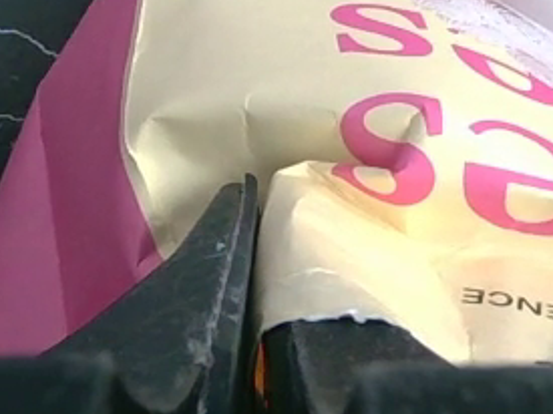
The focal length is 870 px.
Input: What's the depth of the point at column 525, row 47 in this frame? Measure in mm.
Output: The point at column 525, row 47 sits about 171 mm away.
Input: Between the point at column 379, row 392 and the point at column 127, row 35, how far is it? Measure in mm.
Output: About 141 mm, straight-line.
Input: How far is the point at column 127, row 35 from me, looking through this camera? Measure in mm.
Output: 171 mm or so.
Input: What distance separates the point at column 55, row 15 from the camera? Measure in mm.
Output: I'd estimate 325 mm.
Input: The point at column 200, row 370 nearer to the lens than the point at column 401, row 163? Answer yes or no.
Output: Yes
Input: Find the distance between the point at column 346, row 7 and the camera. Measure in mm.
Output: Roughly 167 mm.
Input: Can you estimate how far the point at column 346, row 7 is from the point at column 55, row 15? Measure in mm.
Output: 189 mm
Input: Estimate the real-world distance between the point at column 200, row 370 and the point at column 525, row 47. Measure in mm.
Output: Roughly 118 mm in a straight line.
